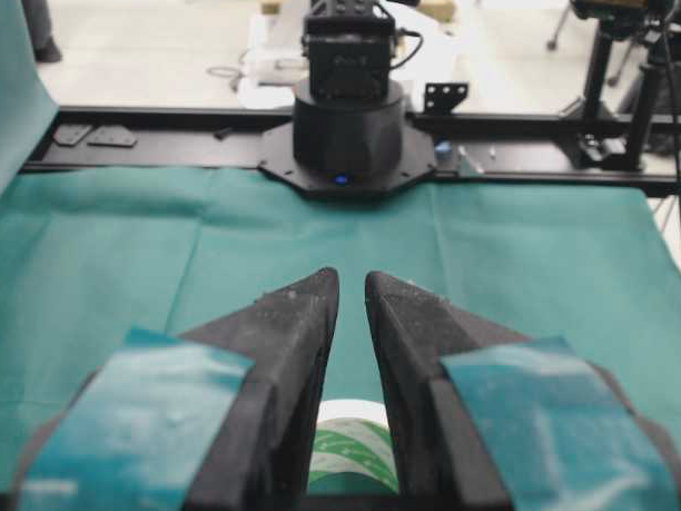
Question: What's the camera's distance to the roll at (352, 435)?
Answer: 17.5 inches

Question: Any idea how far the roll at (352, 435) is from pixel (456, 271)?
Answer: 9.0 inches

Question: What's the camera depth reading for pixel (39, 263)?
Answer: 24.6 inches

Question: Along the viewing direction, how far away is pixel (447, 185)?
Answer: 29.6 inches

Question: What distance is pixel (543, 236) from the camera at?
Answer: 26.7 inches

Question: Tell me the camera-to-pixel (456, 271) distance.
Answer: 24.7 inches

